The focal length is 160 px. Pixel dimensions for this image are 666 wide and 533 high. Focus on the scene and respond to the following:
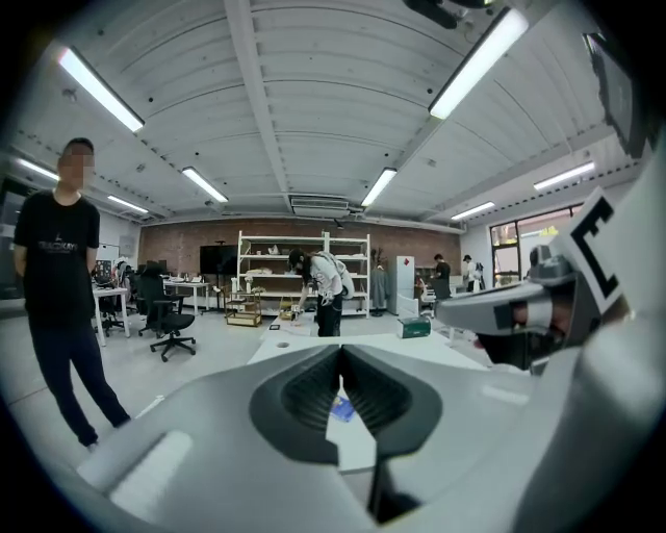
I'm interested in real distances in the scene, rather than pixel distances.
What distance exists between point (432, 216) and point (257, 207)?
4.715 meters

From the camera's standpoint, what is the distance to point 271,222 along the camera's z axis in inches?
151.03

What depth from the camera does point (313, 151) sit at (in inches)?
79.70

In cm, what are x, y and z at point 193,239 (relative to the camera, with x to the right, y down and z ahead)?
(-400.6, -72.4, 341.8)

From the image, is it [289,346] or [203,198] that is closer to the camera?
[289,346]

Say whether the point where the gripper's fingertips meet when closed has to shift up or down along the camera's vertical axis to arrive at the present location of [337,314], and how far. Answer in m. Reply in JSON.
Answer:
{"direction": "down", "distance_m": 0.548}

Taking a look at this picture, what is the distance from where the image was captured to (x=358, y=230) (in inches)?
165.81

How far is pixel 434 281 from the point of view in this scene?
261.9 cm

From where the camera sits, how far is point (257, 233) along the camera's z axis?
3754 millimetres

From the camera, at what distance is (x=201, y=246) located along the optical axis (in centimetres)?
318.0

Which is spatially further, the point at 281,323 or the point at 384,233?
the point at 384,233

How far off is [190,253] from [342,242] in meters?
4.172

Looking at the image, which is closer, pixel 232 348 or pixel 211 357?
pixel 211 357

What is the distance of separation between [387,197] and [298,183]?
6.786ft

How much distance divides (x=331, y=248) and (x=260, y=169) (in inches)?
94.84

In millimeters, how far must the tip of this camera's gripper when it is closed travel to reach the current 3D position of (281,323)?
2006

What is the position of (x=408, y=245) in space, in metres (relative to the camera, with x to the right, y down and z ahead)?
(2.102, -0.624, 4.437)

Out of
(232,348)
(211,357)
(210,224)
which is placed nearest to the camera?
(211,357)

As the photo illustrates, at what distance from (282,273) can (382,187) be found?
2.909 meters

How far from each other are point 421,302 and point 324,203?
3.610 m

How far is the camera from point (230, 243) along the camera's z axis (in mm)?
3615

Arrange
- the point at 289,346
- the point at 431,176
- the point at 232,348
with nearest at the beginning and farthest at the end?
the point at 289,346, the point at 232,348, the point at 431,176

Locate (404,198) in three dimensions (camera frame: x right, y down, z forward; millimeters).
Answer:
(1602, -1639, 3464)

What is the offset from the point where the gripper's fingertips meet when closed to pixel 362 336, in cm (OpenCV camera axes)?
(11.7, 30.3, 63.8)

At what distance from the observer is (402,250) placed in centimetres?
439.4

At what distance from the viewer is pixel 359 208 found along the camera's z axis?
3815 millimetres

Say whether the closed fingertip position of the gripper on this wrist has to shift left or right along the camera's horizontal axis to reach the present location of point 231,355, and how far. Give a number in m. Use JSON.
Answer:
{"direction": "left", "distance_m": 1.400}
